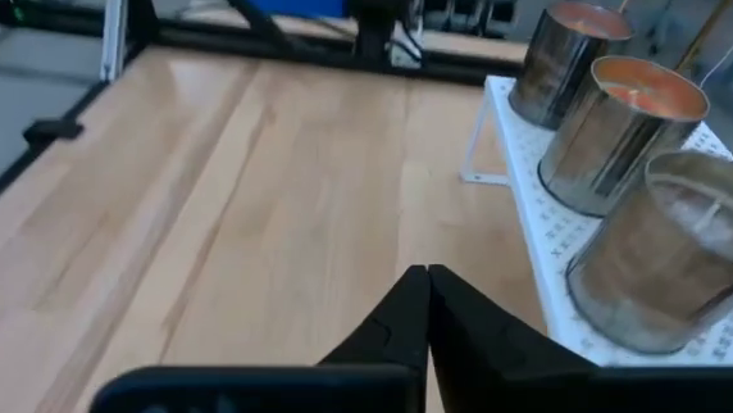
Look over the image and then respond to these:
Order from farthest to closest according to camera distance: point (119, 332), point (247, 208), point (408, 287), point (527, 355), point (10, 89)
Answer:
point (10, 89) → point (247, 208) → point (119, 332) → point (408, 287) → point (527, 355)

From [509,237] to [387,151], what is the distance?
19.1 cm

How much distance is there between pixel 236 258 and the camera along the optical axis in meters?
0.423

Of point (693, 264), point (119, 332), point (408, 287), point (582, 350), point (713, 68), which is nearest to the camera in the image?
point (408, 287)

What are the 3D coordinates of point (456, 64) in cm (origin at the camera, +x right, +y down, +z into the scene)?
(14.9, -23.3, 68.1)

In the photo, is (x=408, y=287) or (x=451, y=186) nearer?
(x=408, y=287)

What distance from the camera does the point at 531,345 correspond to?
63 millimetres

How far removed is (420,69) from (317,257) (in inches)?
15.05

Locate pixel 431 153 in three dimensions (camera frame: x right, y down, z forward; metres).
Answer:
(0.087, -0.071, 0.554)

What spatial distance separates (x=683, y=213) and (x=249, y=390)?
245 millimetres

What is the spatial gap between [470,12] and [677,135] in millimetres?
2010

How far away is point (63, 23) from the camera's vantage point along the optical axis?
66.4 cm

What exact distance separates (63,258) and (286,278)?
215mm

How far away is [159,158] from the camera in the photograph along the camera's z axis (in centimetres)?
51.0

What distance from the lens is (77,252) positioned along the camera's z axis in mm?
415

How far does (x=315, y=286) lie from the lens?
407mm

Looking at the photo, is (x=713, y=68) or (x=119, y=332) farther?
(x=713, y=68)

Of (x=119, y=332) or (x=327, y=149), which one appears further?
(x=327, y=149)

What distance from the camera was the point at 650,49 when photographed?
2.675 metres

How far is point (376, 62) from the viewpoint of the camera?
66.7 centimetres

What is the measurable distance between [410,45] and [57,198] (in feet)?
1.736

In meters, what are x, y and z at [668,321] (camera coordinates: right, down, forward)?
(0.160, 0.061, 0.211)

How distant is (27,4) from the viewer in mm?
669
